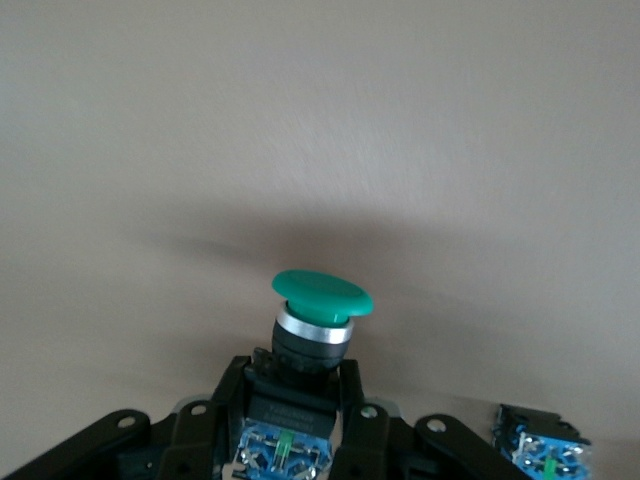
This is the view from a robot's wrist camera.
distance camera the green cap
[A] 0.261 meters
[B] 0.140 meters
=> B
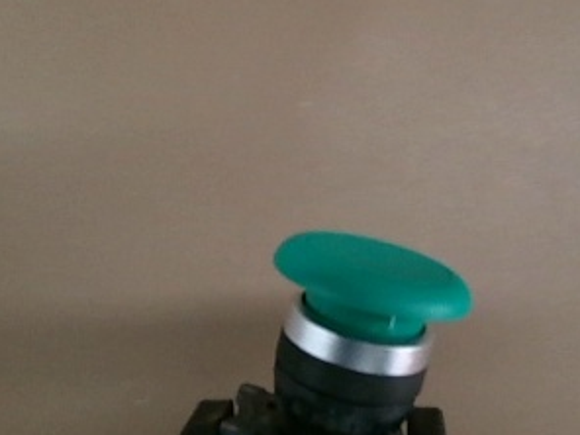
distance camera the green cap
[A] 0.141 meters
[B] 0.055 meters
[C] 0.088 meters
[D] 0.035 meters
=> A
